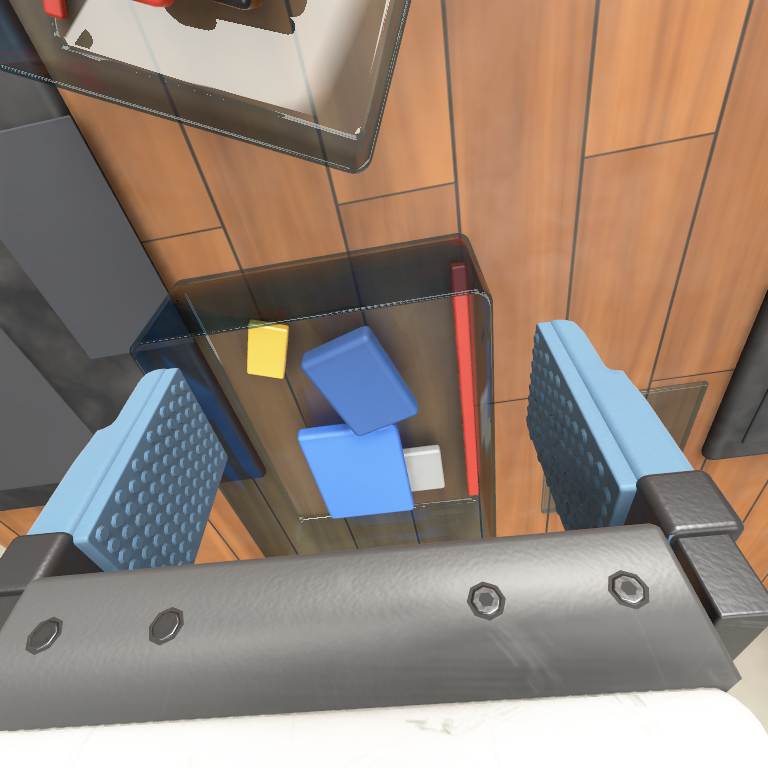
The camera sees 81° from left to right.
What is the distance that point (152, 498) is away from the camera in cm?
10.4

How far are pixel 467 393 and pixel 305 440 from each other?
0.491ft

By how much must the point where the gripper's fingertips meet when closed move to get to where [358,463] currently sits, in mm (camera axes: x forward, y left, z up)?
(292, 18, -71)

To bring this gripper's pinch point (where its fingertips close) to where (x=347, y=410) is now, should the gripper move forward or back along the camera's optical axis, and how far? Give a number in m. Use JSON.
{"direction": "forward", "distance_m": 0.235}

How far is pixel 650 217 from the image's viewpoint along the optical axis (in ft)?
1.020

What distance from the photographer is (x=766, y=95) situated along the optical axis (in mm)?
265

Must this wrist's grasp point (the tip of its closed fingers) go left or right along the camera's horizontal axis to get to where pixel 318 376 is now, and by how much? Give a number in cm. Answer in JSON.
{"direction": "left", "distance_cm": 4.4}

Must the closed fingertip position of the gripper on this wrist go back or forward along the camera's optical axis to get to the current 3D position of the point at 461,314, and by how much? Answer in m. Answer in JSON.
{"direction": "forward", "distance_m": 0.215}

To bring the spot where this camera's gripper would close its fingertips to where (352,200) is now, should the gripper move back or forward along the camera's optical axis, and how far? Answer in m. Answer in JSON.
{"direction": "forward", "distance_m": 0.169}

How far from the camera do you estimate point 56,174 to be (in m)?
0.276

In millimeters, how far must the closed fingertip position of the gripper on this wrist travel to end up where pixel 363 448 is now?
284

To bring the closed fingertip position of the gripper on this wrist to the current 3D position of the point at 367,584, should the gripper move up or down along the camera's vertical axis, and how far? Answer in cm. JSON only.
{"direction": "down", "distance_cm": 2.4}

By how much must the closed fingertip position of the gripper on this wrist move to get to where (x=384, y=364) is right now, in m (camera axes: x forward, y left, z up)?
(0.207, -0.006, 0.018)

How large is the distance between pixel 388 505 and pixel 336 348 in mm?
208

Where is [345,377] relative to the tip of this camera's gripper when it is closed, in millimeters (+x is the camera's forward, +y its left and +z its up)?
(212, 23, 9)

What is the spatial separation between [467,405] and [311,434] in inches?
5.61

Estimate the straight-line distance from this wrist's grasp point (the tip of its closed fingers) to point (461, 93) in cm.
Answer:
22.3

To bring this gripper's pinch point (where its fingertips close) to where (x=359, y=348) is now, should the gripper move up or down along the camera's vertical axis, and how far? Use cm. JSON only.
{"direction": "up", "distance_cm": 2.9}

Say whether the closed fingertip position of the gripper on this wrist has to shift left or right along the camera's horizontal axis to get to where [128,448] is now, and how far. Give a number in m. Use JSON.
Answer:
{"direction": "left", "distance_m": 0.051}

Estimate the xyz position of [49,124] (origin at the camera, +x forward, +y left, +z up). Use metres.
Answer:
(0.259, 0.192, 0.149)
